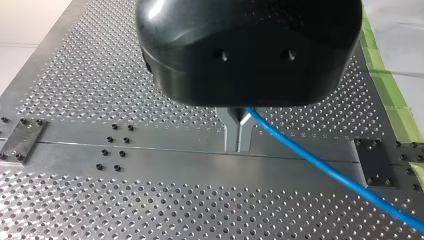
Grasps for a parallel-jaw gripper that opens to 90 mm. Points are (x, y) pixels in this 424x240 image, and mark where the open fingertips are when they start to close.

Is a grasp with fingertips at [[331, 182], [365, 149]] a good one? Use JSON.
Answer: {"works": false, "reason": "misses"}

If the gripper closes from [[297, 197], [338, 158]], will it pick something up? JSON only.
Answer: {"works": false, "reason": "misses"}

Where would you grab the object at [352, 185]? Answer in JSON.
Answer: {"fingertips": [[314, 186], [396, 229]]}

